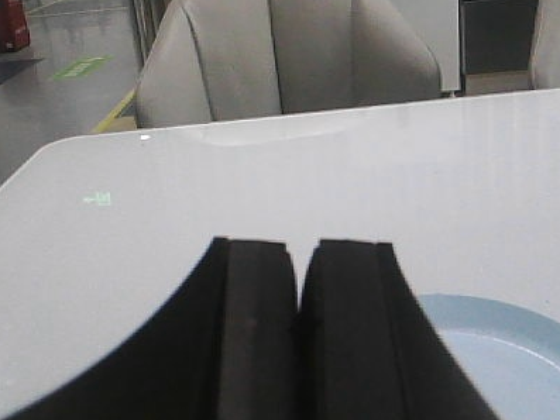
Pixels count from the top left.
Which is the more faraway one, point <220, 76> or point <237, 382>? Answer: That's point <220, 76>.
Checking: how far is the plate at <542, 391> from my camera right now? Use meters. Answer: The depth is 0.389 m.
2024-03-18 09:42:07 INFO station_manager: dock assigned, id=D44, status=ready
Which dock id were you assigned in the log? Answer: D44
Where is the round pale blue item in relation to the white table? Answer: The round pale blue item is on the white table.
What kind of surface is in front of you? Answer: A plain white tabletop
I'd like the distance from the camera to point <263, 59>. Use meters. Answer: I'd estimate 1.191 m.
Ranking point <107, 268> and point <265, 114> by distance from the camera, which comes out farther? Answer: Farther: point <265, 114>
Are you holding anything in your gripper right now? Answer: No, nothing can be seen held between the dark gripper fingers.
